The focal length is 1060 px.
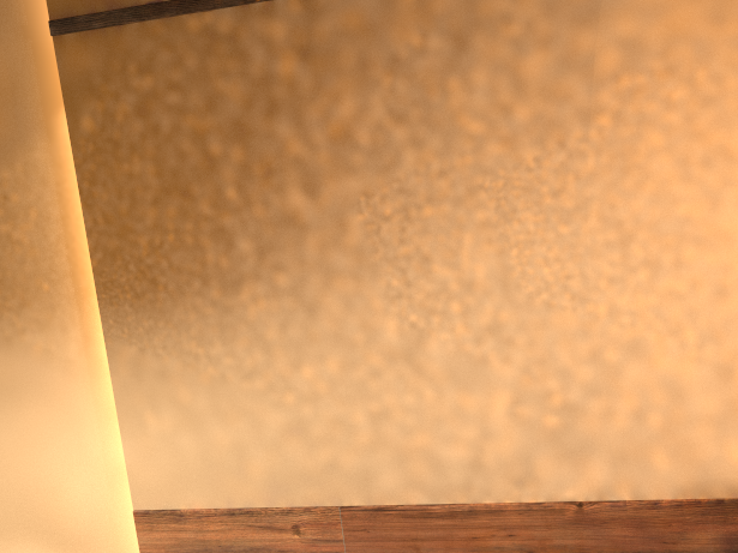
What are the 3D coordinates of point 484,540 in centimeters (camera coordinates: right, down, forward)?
(38, 87, 347)

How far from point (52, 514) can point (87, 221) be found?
1154 millimetres

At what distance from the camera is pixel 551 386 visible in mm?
3327

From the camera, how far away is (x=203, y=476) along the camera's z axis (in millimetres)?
3781

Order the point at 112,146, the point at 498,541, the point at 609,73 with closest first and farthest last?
the point at 609,73
the point at 498,541
the point at 112,146

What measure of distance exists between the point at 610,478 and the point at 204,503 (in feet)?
4.72

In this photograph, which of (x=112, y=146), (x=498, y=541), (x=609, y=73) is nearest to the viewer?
(x=609, y=73)

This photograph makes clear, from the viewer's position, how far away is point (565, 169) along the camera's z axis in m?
3.20

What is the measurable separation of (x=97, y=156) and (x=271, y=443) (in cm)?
115

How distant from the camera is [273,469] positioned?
3689mm

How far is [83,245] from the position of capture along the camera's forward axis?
3.85 metres

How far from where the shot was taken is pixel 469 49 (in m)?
3.24

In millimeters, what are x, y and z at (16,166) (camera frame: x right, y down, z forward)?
(-1252, -391, 3878)

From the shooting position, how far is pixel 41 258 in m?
3.91

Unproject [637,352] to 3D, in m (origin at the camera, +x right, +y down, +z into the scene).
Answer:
(0.83, 0.23, 3.22)

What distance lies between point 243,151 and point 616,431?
4.94ft

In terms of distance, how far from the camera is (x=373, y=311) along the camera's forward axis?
11.4 ft

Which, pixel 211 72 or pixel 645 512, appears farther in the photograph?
pixel 211 72

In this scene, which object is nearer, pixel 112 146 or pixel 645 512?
pixel 645 512

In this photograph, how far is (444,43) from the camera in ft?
10.7

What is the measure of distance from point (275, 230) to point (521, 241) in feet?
2.70

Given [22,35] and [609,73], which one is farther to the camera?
[22,35]

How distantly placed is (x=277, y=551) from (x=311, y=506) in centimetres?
21
